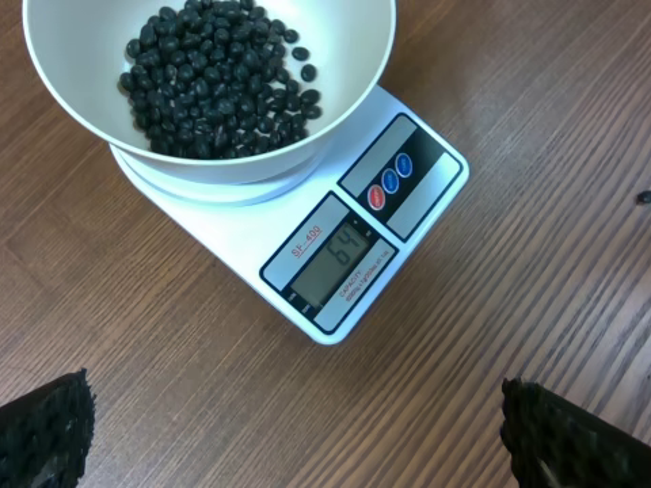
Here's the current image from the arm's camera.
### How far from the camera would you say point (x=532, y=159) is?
317 millimetres

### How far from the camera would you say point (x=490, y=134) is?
318 millimetres

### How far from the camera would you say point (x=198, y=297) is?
266 millimetres

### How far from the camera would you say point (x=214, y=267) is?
271 millimetres

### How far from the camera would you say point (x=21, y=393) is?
241 millimetres

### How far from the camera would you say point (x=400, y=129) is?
285 millimetres

